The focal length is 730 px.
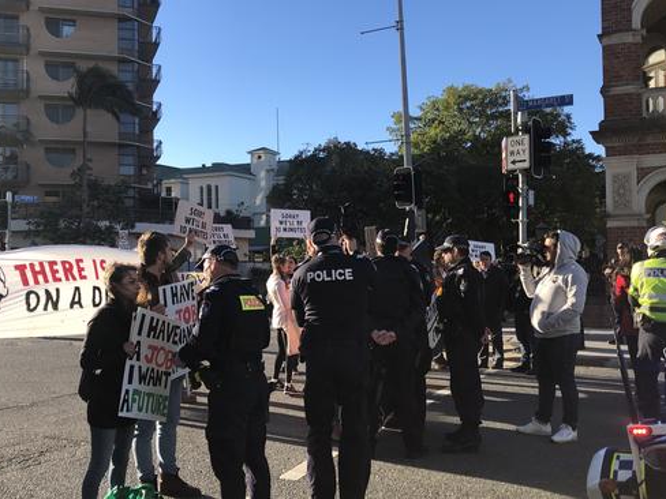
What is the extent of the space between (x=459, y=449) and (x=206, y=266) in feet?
10.3

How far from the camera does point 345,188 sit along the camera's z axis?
34.3 meters

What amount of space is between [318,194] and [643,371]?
92.7ft

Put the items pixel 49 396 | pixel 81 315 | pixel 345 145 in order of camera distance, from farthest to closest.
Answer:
1. pixel 345 145
2. pixel 49 396
3. pixel 81 315

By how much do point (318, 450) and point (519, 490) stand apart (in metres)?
1.73

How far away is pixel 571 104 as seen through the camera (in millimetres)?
13648

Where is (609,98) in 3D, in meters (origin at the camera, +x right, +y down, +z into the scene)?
(7.00, -3.83, 18.79)

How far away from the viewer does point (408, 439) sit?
650 centimetres

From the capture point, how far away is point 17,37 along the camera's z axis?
47272mm

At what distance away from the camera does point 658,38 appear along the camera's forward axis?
21.8 metres

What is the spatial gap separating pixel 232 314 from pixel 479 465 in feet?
9.90

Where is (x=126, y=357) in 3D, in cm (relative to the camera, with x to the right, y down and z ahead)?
(-131, 69, 452)

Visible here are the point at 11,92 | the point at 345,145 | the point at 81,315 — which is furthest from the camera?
the point at 11,92

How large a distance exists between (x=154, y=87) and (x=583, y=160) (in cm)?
3213

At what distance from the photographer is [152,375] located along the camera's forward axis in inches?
189

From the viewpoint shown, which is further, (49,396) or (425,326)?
(49,396)

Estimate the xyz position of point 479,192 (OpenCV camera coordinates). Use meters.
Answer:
(7.33, -2.84, 36.77)

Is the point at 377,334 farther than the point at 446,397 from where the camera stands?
No

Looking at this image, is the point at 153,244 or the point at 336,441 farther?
the point at 336,441

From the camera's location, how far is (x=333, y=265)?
5.00 metres

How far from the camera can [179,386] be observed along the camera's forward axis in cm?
588

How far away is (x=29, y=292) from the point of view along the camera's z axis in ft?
20.8

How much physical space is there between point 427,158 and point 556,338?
96.3 feet
